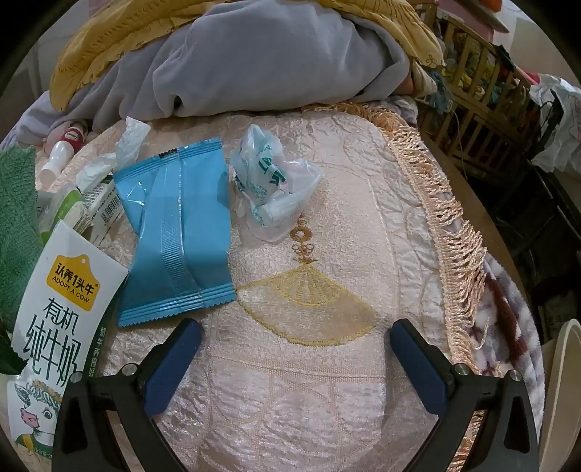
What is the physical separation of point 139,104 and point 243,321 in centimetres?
30.0

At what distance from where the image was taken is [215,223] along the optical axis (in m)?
0.115

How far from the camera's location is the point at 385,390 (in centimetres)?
8.0

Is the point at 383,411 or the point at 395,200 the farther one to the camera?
the point at 395,200

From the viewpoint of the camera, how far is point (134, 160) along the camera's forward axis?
0.130m

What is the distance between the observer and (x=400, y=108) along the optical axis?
0.216 m

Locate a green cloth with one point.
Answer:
(16,222)

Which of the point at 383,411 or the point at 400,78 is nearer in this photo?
the point at 383,411

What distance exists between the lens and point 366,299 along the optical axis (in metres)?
0.106

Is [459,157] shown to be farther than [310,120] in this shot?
Yes

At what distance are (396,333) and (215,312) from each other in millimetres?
87

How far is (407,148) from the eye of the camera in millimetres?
163

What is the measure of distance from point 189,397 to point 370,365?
0.084m

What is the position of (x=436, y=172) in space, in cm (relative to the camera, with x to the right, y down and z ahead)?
(12.5, -7.4, 15.5)

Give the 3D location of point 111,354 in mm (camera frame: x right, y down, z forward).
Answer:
(-103, 55, 88)

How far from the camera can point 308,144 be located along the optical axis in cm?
16.3

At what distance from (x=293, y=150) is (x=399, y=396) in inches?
6.87

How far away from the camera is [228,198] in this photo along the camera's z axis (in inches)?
5.05
